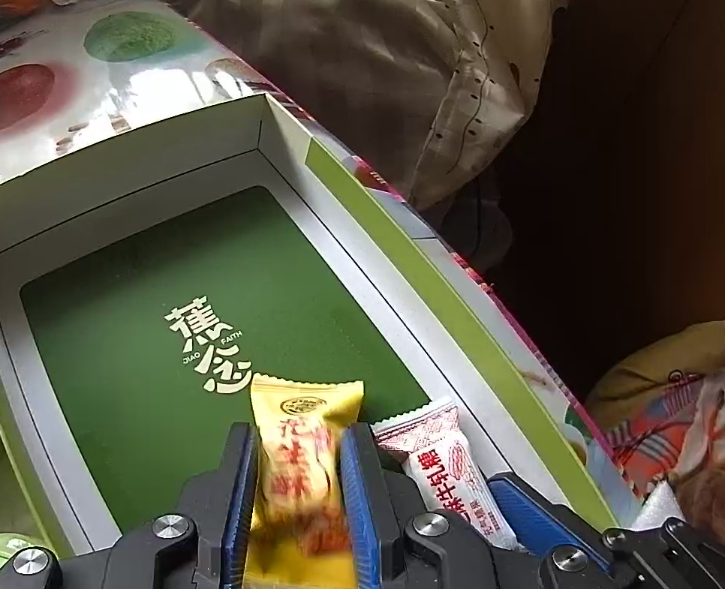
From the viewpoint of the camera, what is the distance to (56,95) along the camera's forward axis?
8.59 inches

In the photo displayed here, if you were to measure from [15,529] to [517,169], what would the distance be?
80.0 cm

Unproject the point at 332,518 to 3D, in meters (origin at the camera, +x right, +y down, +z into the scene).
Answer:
(-0.006, 0.057, 0.109)

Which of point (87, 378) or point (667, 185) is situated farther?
point (667, 185)

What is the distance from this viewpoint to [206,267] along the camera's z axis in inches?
6.95

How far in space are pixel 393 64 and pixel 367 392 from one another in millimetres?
432

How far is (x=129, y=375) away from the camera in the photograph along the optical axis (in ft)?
0.476

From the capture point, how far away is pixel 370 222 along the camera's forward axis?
0.585 feet

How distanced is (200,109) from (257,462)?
146mm

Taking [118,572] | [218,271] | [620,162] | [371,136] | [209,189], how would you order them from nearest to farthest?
[118,572] → [218,271] → [209,189] → [371,136] → [620,162]

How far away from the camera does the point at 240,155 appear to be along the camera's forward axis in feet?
0.694

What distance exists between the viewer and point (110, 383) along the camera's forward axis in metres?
0.141

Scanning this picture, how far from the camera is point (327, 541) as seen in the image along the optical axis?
0.105 meters

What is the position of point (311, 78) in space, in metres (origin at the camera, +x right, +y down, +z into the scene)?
(-0.050, -0.244, 0.480)

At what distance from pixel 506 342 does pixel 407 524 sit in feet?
0.446

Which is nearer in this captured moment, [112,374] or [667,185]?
[112,374]

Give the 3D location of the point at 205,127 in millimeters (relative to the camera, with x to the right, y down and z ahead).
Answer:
(-67, -74, 186)

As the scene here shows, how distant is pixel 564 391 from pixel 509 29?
16.79 inches

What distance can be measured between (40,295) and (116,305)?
0.111ft

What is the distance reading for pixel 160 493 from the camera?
0.419 feet

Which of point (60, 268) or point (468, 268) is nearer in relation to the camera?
point (60, 268)

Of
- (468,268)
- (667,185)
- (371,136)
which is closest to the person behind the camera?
(468,268)

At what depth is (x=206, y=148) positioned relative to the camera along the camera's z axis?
19.4cm
